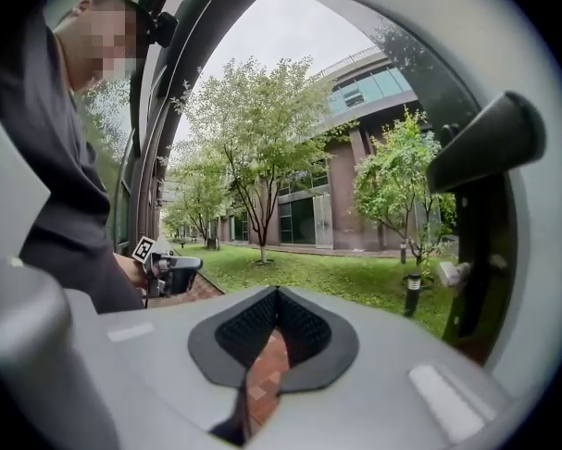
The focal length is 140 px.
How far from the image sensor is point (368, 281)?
89.09 inches

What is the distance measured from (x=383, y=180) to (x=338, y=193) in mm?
4219

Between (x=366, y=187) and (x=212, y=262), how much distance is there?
485.3cm

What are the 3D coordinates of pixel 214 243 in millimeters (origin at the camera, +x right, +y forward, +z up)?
(-3689, 7297, -1069)

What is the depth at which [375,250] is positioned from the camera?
4859mm

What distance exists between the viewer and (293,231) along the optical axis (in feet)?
25.433

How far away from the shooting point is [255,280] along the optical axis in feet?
9.604

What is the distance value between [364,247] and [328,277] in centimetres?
335.4

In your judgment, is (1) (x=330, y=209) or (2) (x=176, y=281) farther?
(1) (x=330, y=209)

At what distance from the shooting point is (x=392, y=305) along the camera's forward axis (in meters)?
1.414

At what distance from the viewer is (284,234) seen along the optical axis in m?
8.135

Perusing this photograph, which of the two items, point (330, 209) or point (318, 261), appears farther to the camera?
point (330, 209)

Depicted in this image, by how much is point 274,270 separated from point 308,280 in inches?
42.60

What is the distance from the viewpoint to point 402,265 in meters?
2.763

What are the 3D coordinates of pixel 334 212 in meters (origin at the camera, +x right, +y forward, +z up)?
(2.441, 6.136, 0.561)

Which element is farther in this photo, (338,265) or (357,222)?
(357,222)

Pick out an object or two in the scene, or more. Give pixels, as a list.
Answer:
- handle (485, 143)

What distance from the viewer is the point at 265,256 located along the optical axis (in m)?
4.511
